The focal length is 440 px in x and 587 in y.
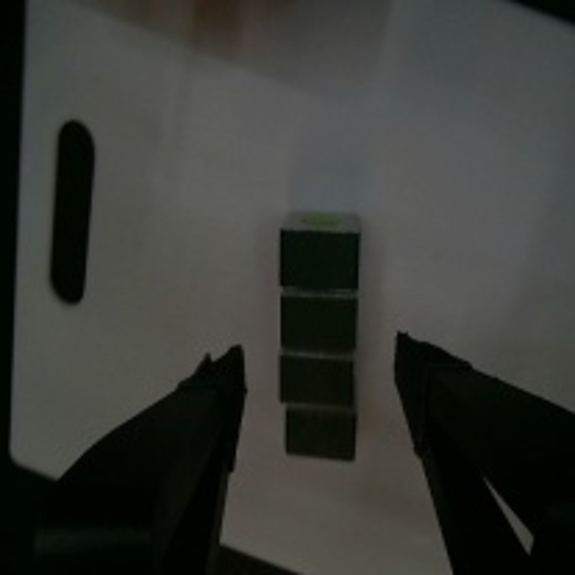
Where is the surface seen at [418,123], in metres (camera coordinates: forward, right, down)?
(0.196, 0.059, -0.055)

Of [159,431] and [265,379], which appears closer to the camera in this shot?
[159,431]

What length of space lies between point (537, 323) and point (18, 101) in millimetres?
269

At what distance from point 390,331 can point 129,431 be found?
0.501 ft

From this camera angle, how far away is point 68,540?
0.230 ft

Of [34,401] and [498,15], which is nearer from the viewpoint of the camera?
[498,15]

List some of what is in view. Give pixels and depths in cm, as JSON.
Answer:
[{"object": "sushi roll", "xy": [320, 340], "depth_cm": 19.5}]

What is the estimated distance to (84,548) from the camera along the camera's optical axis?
7.0 centimetres

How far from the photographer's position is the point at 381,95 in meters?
0.196

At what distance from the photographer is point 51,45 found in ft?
0.696

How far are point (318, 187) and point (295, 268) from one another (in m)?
0.038

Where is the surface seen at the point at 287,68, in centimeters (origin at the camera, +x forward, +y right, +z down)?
(19.9, 0.0, -7.4)

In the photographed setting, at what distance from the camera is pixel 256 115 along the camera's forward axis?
206mm

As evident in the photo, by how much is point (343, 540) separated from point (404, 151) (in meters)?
0.167

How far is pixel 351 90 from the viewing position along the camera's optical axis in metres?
0.197

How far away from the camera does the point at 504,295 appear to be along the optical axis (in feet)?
0.678

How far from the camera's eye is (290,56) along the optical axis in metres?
0.198

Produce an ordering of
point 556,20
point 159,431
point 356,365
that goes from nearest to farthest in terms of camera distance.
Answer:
point 159,431, point 556,20, point 356,365
